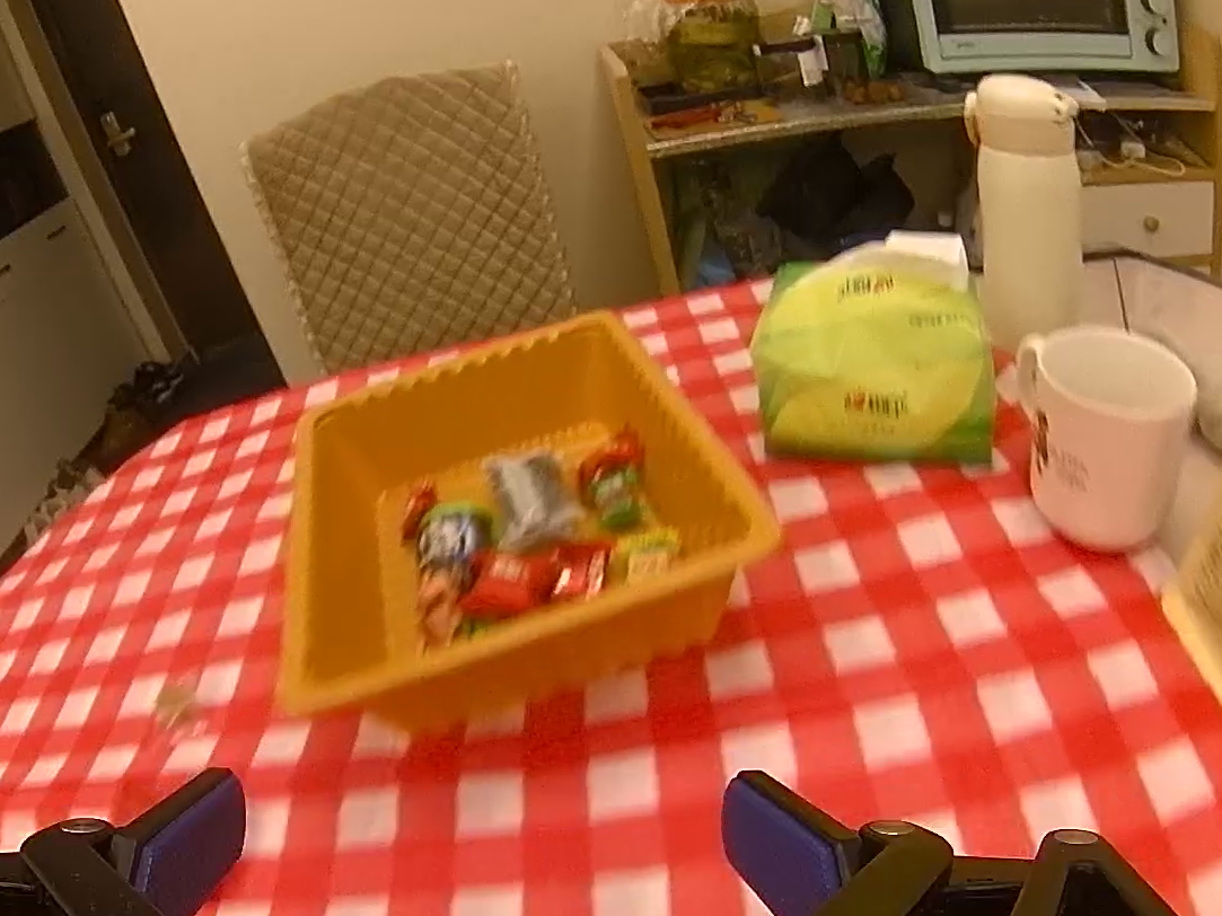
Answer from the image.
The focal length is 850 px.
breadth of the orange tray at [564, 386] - 21.5 centimetres
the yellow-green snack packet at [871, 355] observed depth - 39.4 centimetres
